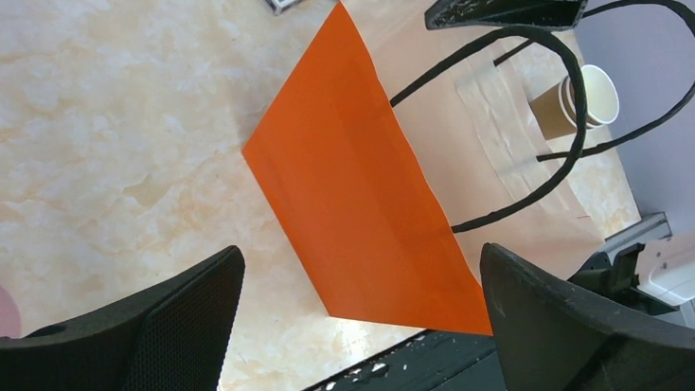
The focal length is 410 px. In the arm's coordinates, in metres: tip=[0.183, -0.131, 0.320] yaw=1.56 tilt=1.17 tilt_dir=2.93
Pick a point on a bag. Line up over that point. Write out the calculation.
Bag: at (376, 174)
Going straight down, the gripper lands at: (233, 288)
Offset right in the image: about 0.058 m
Offset up in the image: about 0.069 m
Image right, in the arm's axes = (cos(yaw), sin(yaw)) = (cos(1.56), sin(1.56)) = (0.011, 1.000)
Image up, in the arm's axes = (-sin(yaw), cos(yaw)) = (-1.000, 0.011)
Move = offset right * image right + offset up * image up = 0.058 * (0.011, 1.000) + 0.069 * (-1.000, 0.011) = (-0.068, 0.059) m
Target = tip + move = (0.183, -0.131) + (-0.068, 0.059) = (0.115, -0.072) m
Distance to move = sqrt((-0.068)^2 + 0.059^2) = 0.090 m
Lined up to begin with (within 0.02 m)? 0.090 >= 0.02, so no
